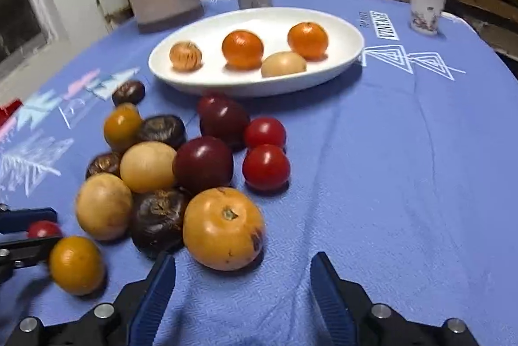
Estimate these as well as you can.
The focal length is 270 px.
the white plate distance to camera ... 361 mm.
the small red fruit at (x=267, y=167) width ... 30 mm.
depth reading for the pale tan round fruit at (x=104, y=199) ... 156 mm.
